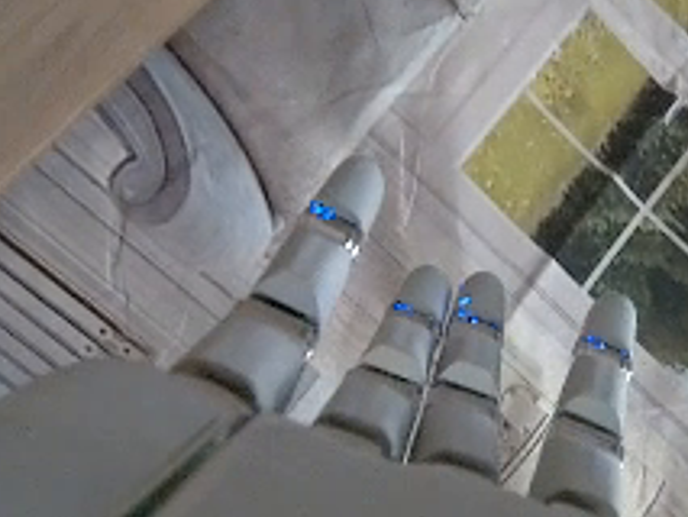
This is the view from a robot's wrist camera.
[request] Say the depth of the spot at pixel (612, 243). Measure in millimeters. Tell me briefly.
[reply] Measured from the camera, the spot at pixel (612, 243) is 514 millimetres away.
[request] Give me the range from the camera to the spot at pixel (618, 117). Measure in millimeters. Tell me briefly.
[reply] In camera coordinates, the spot at pixel (618, 117) has a depth of 522 millimetres.
[request] How far off is the spot at pixel (82, 185) from whoever took this picture in millimeters? Tell me briefly.
[reply] From where the picture was taken, the spot at pixel (82, 185) is about 524 millimetres away.
[request] From the spot at pixel (579, 201), how far is the spot at pixel (618, 117) in millimeters? Tell me briefly.
[reply] From the spot at pixel (579, 201) to the spot at pixel (618, 117) it is 68 millimetres.
